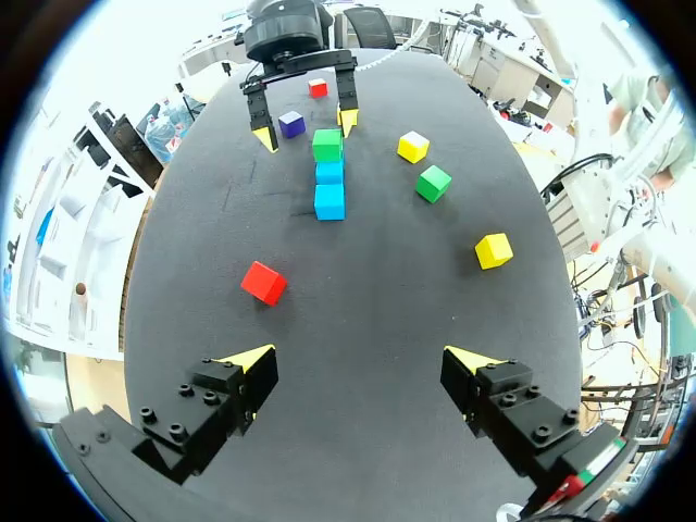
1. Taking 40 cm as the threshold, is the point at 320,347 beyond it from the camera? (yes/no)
No.
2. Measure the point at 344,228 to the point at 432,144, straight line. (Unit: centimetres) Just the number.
20.7
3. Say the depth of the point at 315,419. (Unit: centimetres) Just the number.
18.4
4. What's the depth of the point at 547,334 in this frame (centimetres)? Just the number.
21.1
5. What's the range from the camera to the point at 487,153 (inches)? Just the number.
12.3
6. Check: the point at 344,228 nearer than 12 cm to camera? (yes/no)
No.
